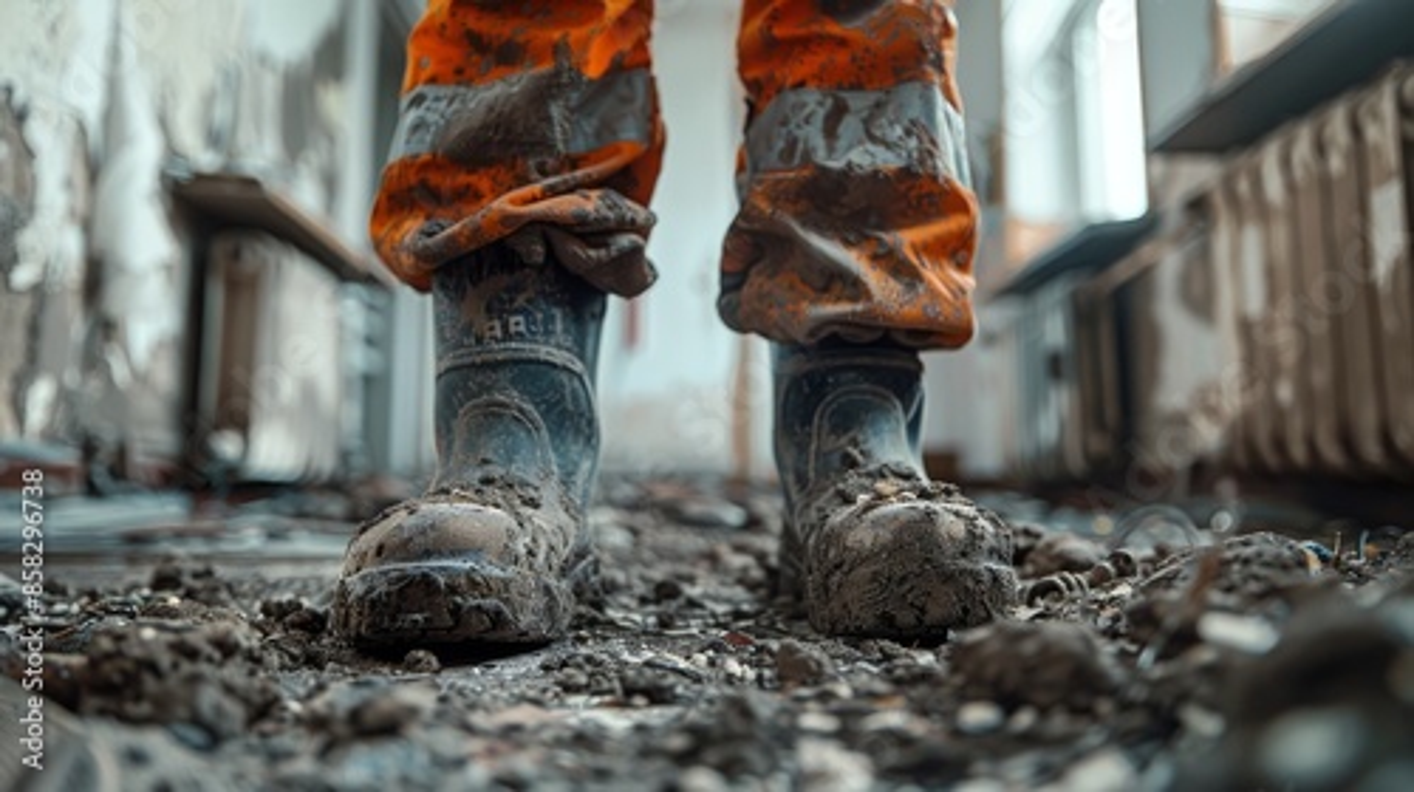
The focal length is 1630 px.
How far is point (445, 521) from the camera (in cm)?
78.5
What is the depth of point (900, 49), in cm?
92.3
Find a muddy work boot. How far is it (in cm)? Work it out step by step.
Pixel: (490, 470)
Edge pixels: (442, 640), (550, 264)
Span in the image = √((550 - 442)² + (640 - 264)²) = 391 px
True span ≈ 21.0 cm
Depth = focal length · true span / span in the image = 1630 · 21.0 / 391 = 87.5 cm
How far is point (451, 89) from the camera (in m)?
0.921
